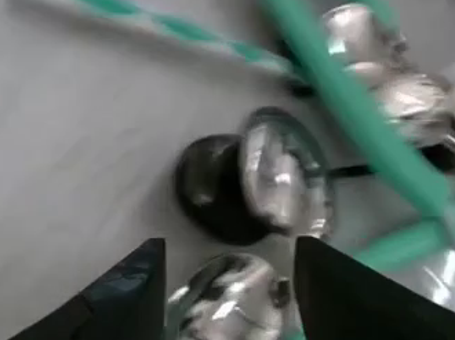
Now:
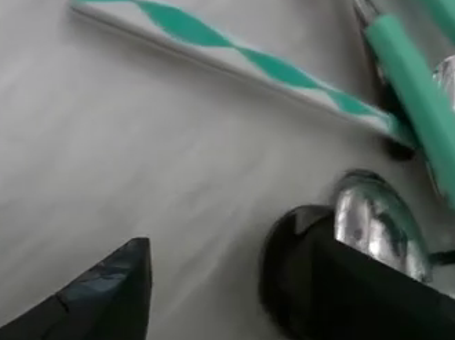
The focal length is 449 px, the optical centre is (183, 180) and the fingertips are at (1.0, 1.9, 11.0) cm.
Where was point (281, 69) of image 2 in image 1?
[191, 29]
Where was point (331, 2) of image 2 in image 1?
out of view
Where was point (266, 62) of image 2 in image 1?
[178, 25]
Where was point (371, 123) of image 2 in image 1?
[269, 66]
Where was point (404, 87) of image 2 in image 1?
[293, 34]
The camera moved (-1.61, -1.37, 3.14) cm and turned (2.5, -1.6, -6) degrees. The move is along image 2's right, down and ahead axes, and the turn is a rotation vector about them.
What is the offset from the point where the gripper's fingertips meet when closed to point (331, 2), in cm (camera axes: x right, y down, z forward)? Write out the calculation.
Match in image 1: out of view, so can't triangulate
Depth by eye ≈ 14.2 cm
Right of the camera = (x - centre x) * depth / focal length = (331 - 183) * 14.2 / 449 = 4.7 cm
Down from the camera = (y - centre y) * depth / focal length = (2 - 180) * 14.2 / 449 = -5.6 cm
Offset = (right, down, depth) - fingertips = (4.7, -5.6, 14.2) - (1.0, 1.9, 11.0) = (3.7, -7.5, 3.2) cm
Between the fingers? no
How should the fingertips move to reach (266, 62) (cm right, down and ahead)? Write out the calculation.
Match in image 1: (178, 25)
Lens distortion: small
Corrected for the turn = (178, 25) rotated by (-2.5, 1.6, 6) degrees = (205, 47)
Parallax in x = 205 - 266 = -61 px
Pixels from centre = 205 - 183 = 22 px
Depth = (focal length * move right - pixels from centre * move ahead) / parallax = (449 * (-1.61) - 22 * 3.14) / (-61) = (-722.89 - 69.08) / (-61) = -791.97 / (-61) = 13.0 cm
Right of the camera = (x - centre x) * depth / focal length = (266 - 183) * 13.0 / 449 = 2.4 cm
Down from the camera = (y - centre y) * depth / focal length = (62 - 180) * 13.0 / 449 = -3.4 cm
Offset = (right, down, depth) - fingertips = (2.4, -3.4, 13.0) - (1.0, 1.9, 11.0) = (1.4, -5.3, 2.0) cm
Between the fingers? no
